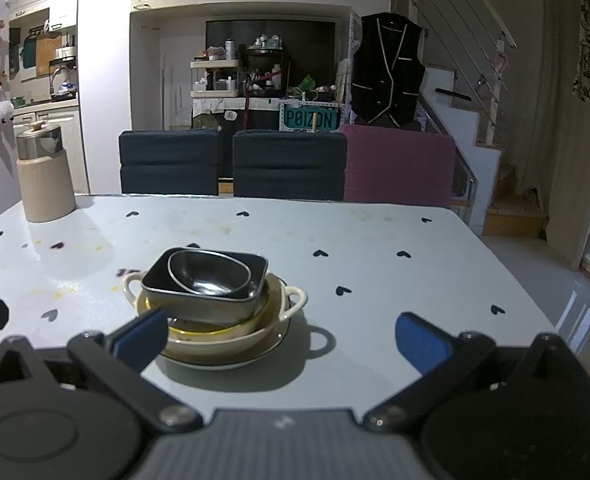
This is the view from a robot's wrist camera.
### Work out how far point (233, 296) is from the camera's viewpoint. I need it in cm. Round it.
Roughly 36 centimeters.

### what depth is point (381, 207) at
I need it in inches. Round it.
Roughly 34 inches.

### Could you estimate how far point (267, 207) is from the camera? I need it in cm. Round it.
Roughly 82 centimeters.

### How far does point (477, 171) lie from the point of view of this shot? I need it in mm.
Roughly 2312 millimeters.

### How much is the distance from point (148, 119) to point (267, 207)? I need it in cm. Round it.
Roughly 206 centimeters.

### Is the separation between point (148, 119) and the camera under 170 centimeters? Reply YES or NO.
NO.

